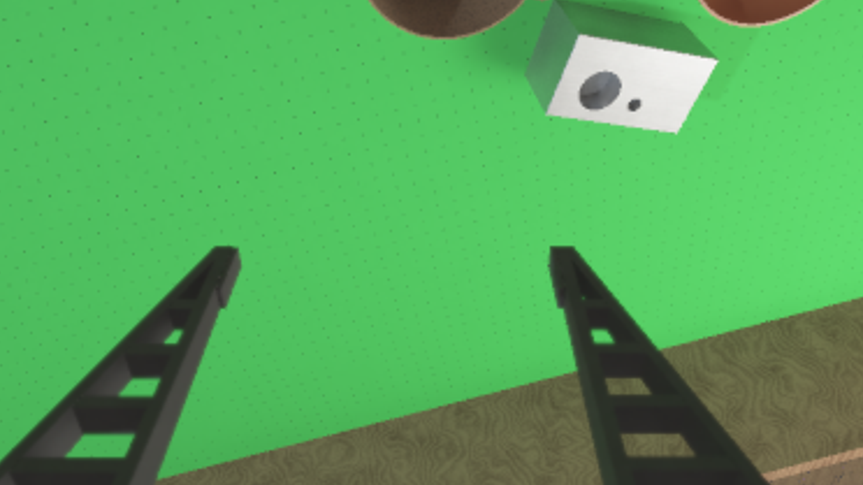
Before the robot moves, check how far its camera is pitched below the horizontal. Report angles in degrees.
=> 46°
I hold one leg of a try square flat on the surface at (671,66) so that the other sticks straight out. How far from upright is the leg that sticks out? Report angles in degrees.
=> 1°
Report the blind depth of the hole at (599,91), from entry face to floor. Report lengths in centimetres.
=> 2.0 cm
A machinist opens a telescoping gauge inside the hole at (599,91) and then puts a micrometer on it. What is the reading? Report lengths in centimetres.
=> 3.0 cm
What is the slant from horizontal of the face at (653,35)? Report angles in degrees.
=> 90°
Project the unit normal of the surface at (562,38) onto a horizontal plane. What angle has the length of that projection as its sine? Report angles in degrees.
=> 90°
